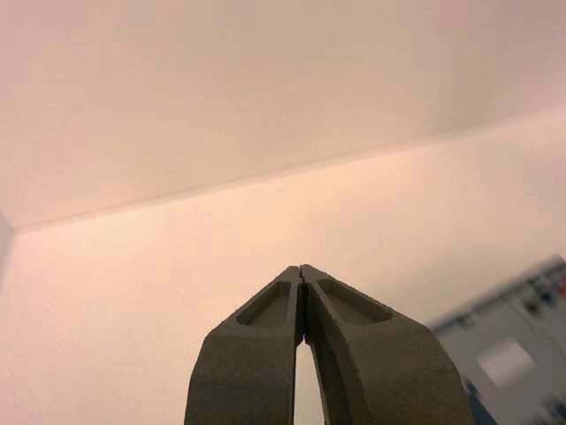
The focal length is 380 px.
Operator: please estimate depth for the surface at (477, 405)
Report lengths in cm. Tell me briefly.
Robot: Maybe 33.6 centimetres.
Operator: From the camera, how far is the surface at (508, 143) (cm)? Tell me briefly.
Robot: About 71.6 centimetres.
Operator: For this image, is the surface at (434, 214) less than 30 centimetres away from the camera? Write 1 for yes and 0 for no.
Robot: 0
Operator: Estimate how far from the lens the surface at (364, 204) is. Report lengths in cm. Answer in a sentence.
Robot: It's 61.9 centimetres away.
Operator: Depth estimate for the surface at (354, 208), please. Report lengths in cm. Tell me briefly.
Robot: Estimated at 61.6 centimetres.
